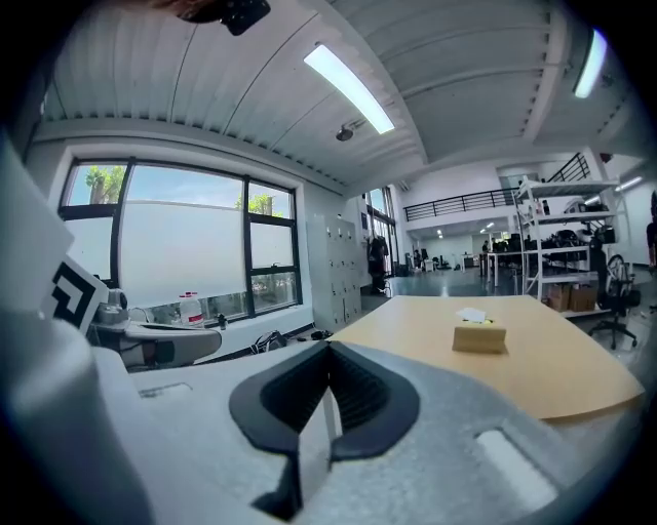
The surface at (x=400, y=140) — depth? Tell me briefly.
Looking through the camera, the surface at (x=400, y=140) is about 188.8 cm away.
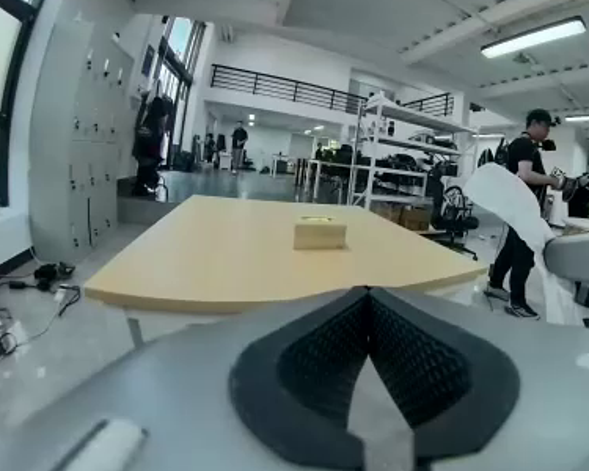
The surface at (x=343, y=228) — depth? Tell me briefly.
Looking through the camera, the surface at (x=343, y=228) is about 72.1 cm away.
